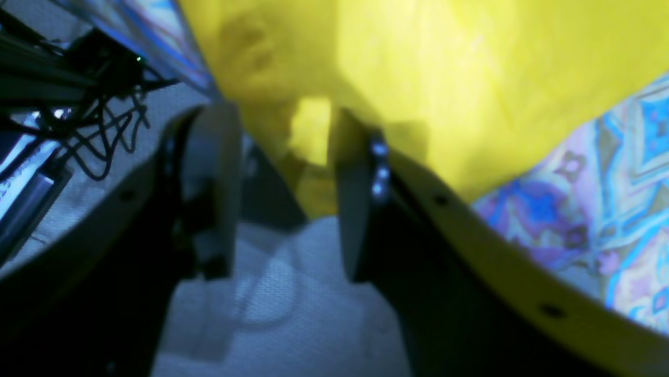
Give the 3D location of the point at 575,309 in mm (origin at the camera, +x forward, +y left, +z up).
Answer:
(61, -32, -16)

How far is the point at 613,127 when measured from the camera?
192 millimetres

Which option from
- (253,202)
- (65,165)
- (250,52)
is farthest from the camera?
(253,202)

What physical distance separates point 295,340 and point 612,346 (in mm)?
986

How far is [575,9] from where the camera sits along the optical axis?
6.60 inches

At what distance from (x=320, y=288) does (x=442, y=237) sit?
933 millimetres

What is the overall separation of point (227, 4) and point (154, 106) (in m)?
0.722

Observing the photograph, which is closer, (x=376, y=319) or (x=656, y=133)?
(x=656, y=133)

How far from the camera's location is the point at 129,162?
746mm

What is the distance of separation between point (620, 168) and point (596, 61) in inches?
2.04

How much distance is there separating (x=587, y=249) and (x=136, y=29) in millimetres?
206

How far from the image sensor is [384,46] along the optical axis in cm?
13.5

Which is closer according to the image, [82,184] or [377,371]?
[82,184]

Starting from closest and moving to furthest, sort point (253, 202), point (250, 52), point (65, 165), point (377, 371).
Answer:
1. point (250, 52)
2. point (65, 165)
3. point (253, 202)
4. point (377, 371)

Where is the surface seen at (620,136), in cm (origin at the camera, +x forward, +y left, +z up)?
(19.5, -12.5, 2.4)

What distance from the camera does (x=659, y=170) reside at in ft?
0.693

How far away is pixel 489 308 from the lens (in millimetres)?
63

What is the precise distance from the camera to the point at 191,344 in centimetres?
86.4

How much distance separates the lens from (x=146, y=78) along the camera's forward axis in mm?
698

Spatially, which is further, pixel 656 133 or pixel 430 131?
pixel 656 133

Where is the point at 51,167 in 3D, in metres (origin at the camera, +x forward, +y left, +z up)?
(0.659, 0.506, 0.035)

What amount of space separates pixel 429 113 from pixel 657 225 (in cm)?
14.6

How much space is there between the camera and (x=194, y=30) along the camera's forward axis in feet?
0.350
